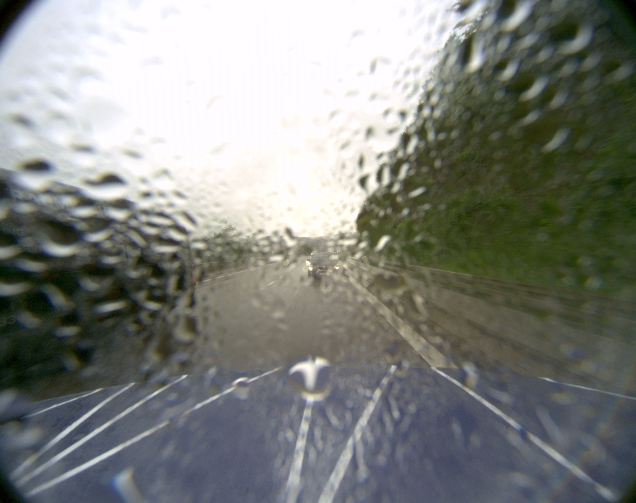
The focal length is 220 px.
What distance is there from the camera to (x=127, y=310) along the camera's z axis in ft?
12.6

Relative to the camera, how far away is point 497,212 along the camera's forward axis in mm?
9399

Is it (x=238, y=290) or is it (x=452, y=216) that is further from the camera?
(x=452, y=216)

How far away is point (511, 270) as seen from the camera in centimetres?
666

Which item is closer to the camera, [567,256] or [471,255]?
[567,256]

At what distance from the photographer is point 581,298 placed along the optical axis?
13.3 feet

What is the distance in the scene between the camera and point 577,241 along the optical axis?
18.8 feet

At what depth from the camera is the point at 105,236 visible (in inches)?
141

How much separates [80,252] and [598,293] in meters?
8.77

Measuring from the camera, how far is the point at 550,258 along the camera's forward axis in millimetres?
5063

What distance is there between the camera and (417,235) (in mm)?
14681

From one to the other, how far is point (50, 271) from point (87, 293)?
0.47 meters

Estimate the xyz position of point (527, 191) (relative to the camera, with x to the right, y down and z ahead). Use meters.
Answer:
(8.79, -2.64, 9.40)

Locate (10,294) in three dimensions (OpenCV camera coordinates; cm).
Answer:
(-333, 43, 241)

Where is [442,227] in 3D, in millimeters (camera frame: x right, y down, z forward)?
(5959, -1262, 10818)

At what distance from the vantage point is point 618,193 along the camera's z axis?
5.39 m

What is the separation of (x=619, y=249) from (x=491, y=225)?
5743 mm

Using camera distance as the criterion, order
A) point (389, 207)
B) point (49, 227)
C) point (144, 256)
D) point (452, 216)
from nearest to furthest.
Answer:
point (49, 227) < point (144, 256) < point (452, 216) < point (389, 207)

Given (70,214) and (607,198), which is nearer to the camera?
(70,214)

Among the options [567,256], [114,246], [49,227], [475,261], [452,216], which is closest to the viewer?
[49,227]

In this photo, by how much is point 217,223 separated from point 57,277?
38.1m

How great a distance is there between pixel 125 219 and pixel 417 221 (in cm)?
2265

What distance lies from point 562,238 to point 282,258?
3629 centimetres
